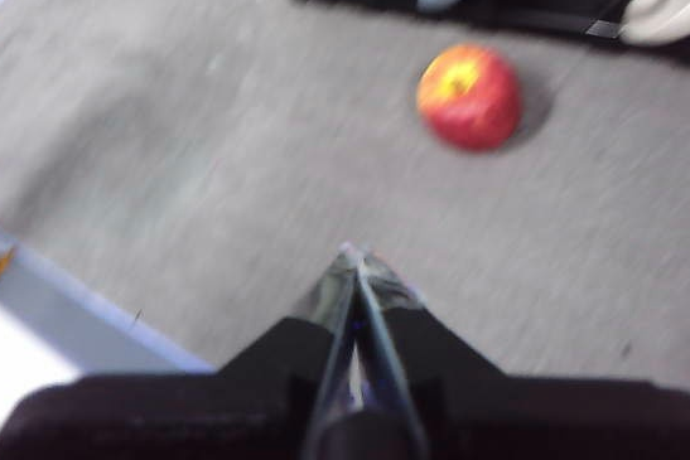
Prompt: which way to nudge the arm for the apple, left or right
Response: Right.

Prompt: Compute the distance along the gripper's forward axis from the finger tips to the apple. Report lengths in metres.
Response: Approximately 0.249 metres.

